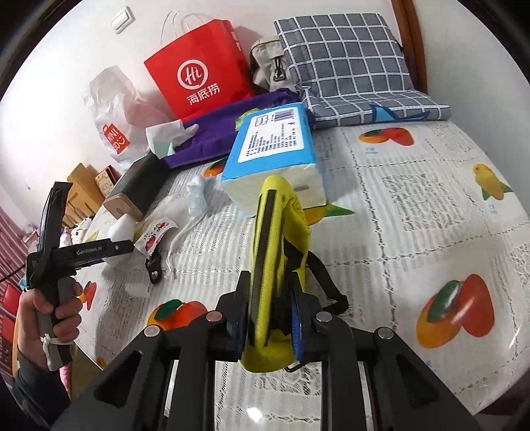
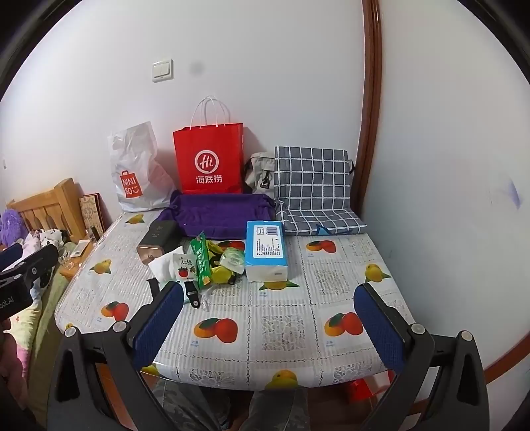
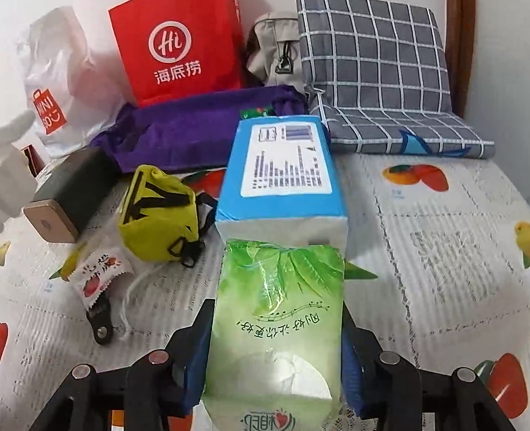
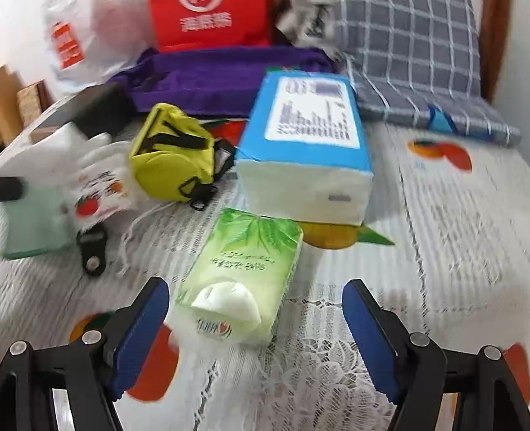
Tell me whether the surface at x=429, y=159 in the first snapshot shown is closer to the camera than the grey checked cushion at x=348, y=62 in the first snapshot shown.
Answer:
Yes
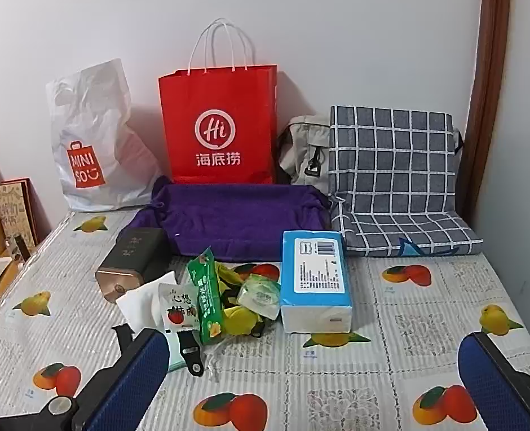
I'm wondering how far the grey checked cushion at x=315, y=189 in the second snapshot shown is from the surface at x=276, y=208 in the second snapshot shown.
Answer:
Approximately 14.6 cm.
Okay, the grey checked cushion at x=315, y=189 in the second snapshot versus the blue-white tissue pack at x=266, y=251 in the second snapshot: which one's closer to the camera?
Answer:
The blue-white tissue pack is nearer.
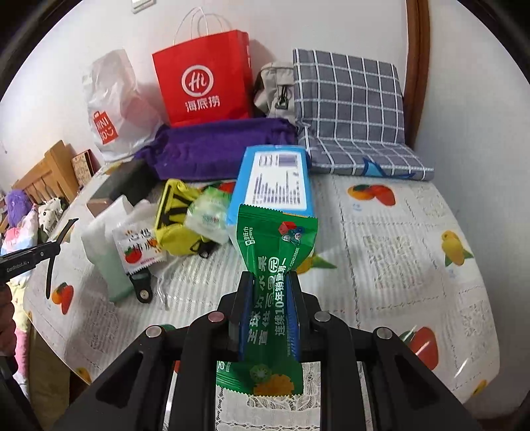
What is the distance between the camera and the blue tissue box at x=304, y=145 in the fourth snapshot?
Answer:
I'd say 17.5 cm.
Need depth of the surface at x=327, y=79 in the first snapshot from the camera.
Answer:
Around 32.4 cm.
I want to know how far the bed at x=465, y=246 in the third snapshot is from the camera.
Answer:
About 19.8 cm.
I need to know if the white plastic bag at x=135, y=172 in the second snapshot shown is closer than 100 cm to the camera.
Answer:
Yes
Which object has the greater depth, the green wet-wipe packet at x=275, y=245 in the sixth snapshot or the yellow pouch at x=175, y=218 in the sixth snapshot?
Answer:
The yellow pouch is further away.
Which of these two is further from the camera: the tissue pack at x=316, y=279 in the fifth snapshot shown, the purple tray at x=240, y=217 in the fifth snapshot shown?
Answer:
The purple tray is deeper.
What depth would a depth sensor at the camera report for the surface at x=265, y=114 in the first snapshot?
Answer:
24.9 cm or so.
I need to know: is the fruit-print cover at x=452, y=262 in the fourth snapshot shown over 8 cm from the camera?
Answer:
Yes
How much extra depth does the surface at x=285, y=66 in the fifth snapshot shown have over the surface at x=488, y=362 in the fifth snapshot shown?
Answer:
The gap is 66.0 cm.
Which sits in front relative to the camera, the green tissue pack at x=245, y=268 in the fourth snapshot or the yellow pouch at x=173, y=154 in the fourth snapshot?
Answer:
Should be the green tissue pack.
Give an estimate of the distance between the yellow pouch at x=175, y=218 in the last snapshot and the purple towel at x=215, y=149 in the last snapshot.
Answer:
They're about 25.2 cm apart.
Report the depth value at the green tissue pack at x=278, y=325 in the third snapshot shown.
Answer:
Looks like 9.5 cm.
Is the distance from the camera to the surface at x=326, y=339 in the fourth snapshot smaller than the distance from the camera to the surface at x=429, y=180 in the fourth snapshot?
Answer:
Yes
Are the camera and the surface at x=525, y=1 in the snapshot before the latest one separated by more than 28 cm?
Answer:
Yes
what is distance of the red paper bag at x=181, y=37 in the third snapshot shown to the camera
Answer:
The depth is 39.6 cm.
